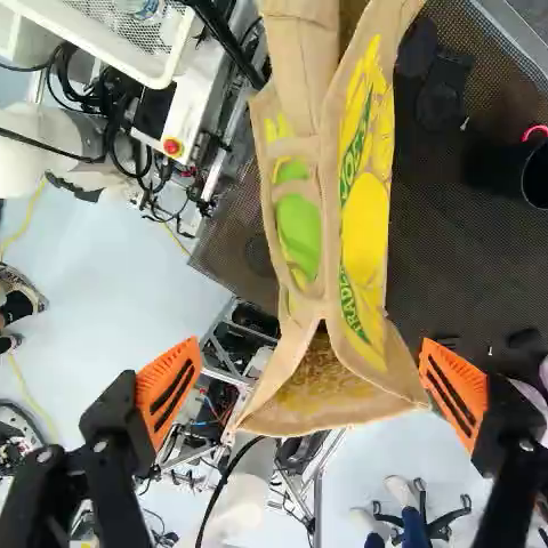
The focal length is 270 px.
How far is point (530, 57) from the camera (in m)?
0.413
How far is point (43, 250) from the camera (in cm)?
123.8
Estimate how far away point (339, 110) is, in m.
0.222
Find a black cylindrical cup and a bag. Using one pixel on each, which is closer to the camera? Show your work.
Black cylindrical cup: at (545, 171), depth: about 38.5 cm
Bag: at (324, 147), depth: about 21.7 cm
Comparison: 21.7 < 38.5
Closer to the camera: bag
